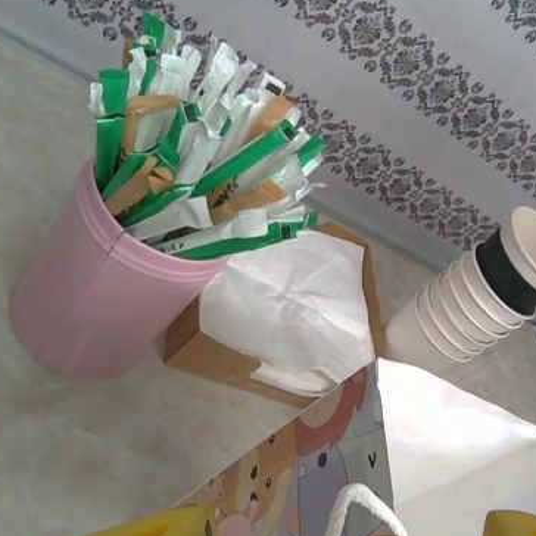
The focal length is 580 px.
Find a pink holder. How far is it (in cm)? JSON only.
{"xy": [96, 296], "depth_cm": 35.6}
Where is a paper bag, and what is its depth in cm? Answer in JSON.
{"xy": [455, 458], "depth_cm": 25.1}
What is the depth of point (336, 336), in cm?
57.4
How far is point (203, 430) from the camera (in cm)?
47.4
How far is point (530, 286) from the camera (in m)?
0.504
